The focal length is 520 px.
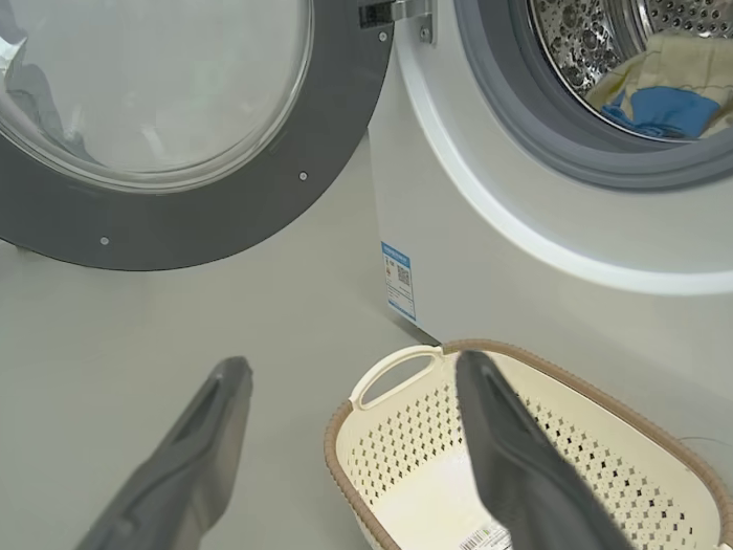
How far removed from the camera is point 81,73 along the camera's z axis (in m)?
0.389

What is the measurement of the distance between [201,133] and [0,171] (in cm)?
15.9

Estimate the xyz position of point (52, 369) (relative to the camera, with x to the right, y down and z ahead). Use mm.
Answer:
(-482, 145, 773)

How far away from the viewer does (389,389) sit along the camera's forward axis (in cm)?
51.6

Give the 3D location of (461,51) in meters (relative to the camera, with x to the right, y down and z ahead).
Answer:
(0.084, -0.199, 0.474)

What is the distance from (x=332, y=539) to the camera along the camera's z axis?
49.4 cm

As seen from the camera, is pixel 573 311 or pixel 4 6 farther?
pixel 573 311

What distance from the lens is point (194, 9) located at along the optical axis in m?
0.398

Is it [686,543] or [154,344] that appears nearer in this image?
[686,543]

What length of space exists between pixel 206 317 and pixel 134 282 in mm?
229

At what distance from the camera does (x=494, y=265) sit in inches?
21.05

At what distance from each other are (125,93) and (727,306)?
466 mm

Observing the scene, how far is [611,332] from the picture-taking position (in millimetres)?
442

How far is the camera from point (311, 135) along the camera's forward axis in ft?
1.605

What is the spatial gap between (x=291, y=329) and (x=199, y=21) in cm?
47.4

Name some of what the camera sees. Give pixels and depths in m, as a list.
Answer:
- door [1, 189]: 0.409 m
- basket [651, 492]: 0.414 m
- washing machine [629, 345]: 0.433 m

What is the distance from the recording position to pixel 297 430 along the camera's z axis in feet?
2.026

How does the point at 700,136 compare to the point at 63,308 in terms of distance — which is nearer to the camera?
the point at 700,136
